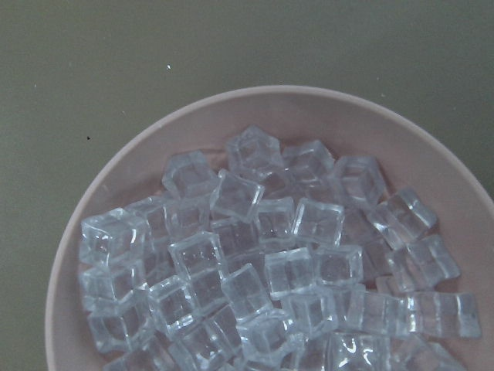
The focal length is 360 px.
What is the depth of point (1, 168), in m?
0.273
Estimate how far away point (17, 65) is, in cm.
28.4
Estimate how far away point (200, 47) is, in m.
0.272
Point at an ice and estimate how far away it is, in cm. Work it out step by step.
Location: (402, 218)
Edge pixels: (382, 235), (421, 202)
Apparent span = √((421 - 382)² + (235 - 202)²) = 51 px
Actual span ≈ 2.9 cm
Depth = focal length × actual span / apparent span = 360 × 2.9 / 51 = 20.5 cm
